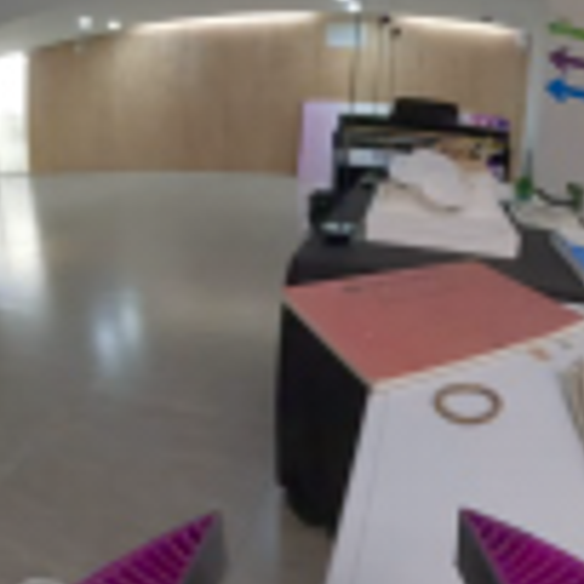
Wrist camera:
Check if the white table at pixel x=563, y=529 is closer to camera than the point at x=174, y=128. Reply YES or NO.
YES.
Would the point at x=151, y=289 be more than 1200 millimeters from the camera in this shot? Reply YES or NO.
YES.
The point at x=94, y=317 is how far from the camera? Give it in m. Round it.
The range from the camera to the point at x=94, y=317 is 2.61 meters.
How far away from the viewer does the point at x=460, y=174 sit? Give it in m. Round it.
Looking through the camera, the point at x=460, y=174 is about 1.12 meters away.
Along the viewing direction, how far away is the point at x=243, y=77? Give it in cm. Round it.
Seen from the camera, the point at x=243, y=77 lies at a depth of 568 centimeters.
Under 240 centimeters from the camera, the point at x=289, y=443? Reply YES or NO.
YES.
